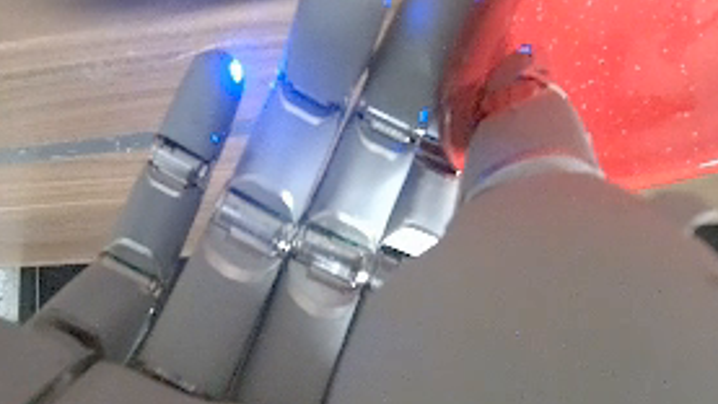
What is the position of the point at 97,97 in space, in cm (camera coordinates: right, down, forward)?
(-12.2, -4.4, 26.4)

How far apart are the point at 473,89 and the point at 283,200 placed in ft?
0.126

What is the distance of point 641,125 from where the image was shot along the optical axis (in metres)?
0.170

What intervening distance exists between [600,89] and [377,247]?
88mm

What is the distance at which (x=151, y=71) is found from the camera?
9.69 inches

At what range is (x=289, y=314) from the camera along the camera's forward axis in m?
0.108

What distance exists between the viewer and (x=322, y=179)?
11.3 centimetres

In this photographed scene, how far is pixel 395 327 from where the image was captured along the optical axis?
64 millimetres

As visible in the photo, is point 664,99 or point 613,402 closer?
point 613,402

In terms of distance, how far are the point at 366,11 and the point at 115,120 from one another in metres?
0.213

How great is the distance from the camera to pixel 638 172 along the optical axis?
17.1 centimetres

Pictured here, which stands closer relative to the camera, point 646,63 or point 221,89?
point 221,89

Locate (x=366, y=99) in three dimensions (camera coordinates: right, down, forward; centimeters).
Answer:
(0.1, -1.7, 11.3)

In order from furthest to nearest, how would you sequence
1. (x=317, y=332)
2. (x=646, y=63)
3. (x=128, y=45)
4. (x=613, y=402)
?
(x=128, y=45) > (x=646, y=63) > (x=317, y=332) > (x=613, y=402)

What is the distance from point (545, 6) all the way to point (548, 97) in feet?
0.190

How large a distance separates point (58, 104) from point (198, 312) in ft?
0.690

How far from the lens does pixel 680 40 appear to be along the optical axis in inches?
6.45

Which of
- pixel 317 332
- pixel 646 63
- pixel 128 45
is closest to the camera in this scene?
pixel 317 332

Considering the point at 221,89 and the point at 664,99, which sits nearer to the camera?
the point at 221,89

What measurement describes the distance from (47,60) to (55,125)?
0.196 ft

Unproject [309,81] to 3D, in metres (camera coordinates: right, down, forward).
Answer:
(-0.010, -0.020, 0.110)

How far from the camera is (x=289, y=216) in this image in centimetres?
11.0

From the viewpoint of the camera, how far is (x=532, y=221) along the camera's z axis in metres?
0.068
